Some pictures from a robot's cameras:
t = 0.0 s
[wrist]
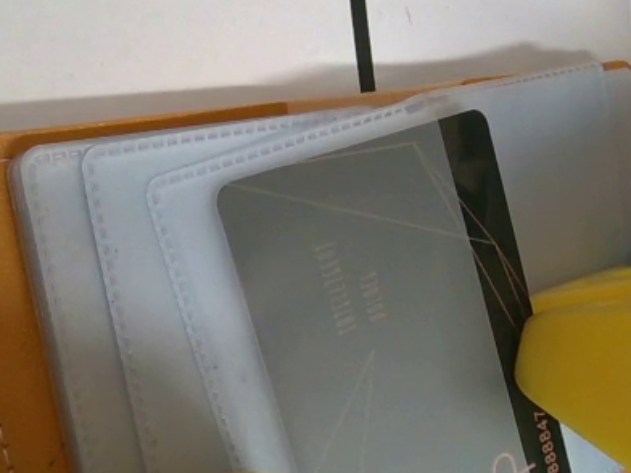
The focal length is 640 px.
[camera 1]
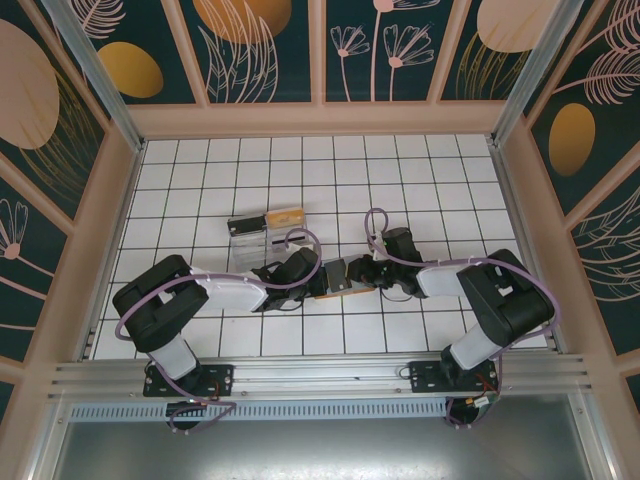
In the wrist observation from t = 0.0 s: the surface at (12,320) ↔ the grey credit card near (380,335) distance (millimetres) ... 56
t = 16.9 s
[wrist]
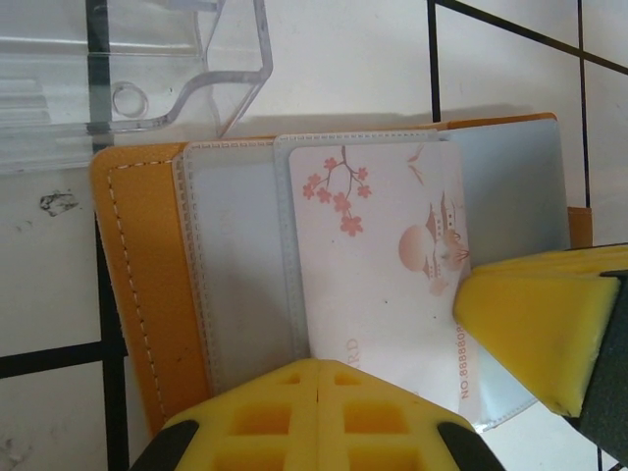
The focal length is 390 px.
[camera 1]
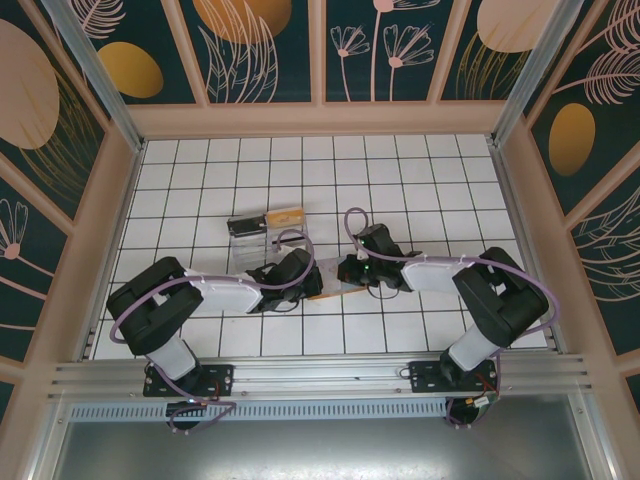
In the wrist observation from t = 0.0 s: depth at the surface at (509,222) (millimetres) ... 125
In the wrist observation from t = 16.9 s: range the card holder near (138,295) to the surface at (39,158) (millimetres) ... 33
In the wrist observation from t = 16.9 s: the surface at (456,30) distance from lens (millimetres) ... 135
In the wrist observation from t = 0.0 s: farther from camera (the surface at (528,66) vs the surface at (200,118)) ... surface at (528,66)
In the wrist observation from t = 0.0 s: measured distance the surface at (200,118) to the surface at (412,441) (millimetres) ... 63
